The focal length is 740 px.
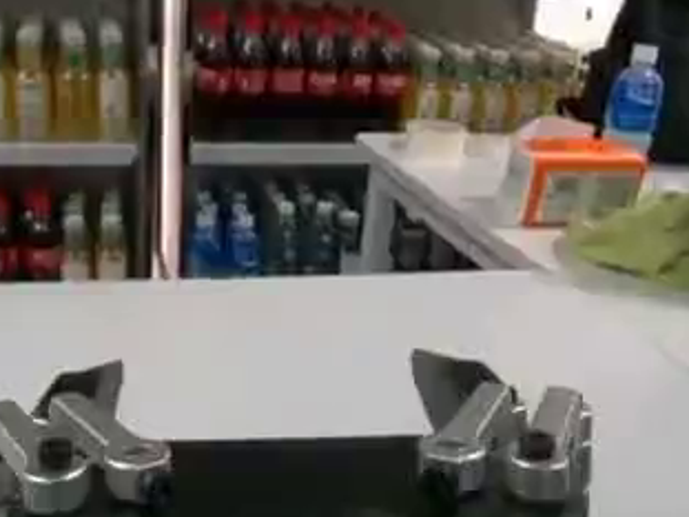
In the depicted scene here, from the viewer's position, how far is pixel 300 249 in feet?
4.94

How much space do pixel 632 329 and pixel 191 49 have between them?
0.92 m

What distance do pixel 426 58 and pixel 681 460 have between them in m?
1.09

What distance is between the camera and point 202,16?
136.7cm

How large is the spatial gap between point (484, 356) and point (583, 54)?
1.20m

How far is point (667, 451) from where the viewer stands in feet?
1.66

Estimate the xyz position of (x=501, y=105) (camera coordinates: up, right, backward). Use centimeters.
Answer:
(31.5, 31.7, -153.8)

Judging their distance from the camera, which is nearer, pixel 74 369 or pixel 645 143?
pixel 74 369

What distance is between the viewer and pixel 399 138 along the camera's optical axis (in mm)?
1279

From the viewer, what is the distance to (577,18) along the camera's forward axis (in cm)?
183.4

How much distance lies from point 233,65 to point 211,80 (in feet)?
0.19

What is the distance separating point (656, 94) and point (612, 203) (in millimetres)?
213

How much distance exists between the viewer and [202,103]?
1.35m

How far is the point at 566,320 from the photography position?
0.67 meters

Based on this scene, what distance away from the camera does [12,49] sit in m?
1.24

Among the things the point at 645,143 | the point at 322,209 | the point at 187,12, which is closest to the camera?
the point at 645,143

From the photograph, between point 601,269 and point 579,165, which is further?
point 579,165

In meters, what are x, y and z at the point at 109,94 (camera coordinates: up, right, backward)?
(0.297, -0.427, -1.276)

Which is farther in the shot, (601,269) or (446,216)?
(446,216)

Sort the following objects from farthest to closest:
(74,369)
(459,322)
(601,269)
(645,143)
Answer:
(645,143) → (601,269) → (459,322) → (74,369)

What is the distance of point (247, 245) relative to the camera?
144.2 cm

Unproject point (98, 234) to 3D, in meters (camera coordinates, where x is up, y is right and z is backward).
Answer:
(0.047, -0.482, -1.386)

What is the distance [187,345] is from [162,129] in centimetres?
73.7
